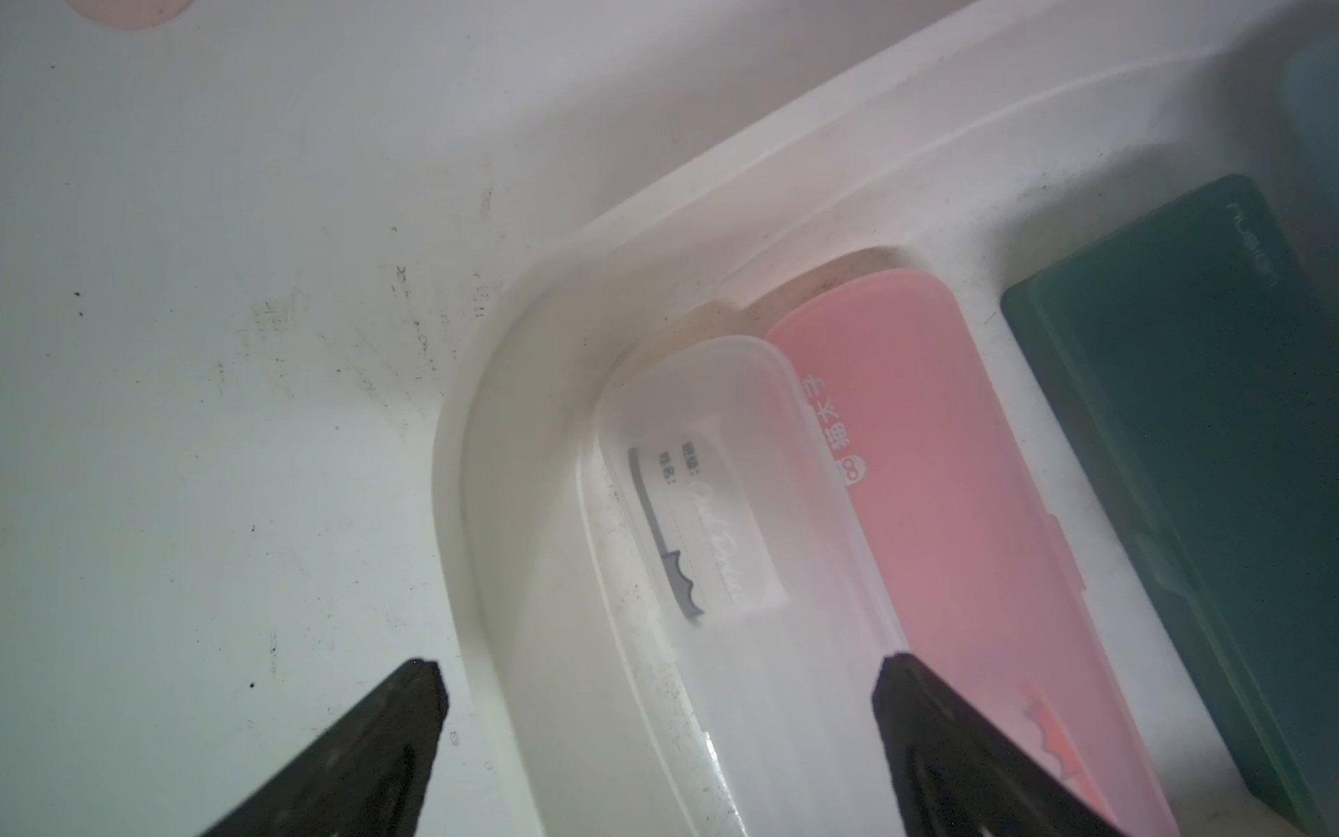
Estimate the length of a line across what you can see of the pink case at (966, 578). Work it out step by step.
Actual size ≈ 6.3 cm
Edge pixels: (896, 611), (1062, 535)
Size in the image = √((1062 - 896)² + (611 - 535)²) = 183 px
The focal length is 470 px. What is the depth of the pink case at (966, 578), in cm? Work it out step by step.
Distance from the camera = focal length × actual size / size in the image = 470 × 6.3 / 183 = 16.2 cm
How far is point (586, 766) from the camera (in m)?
0.191
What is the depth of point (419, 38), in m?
0.202
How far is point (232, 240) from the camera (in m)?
0.210
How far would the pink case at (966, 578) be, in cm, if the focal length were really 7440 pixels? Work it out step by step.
Distance from the camera = focal length × actual size / size in the image = 7440 × 6.3 / 183 = 256.1 cm
